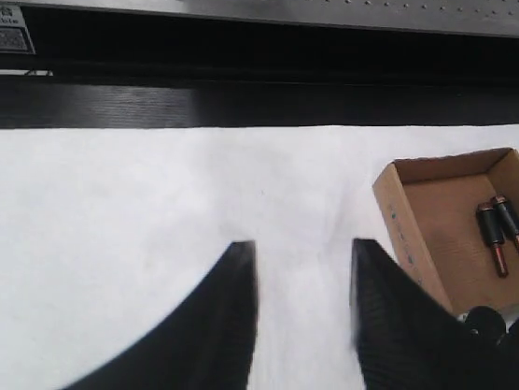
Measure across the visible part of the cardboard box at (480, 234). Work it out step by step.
True size ≈ 15.1 cm
Edge pixels: (453, 156), (506, 308)
Size in pixels = sqrt((506 - 453)^2 + (308 - 156)^2) = 161 px
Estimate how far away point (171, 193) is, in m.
0.429
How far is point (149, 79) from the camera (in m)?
0.512
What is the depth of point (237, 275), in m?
0.095
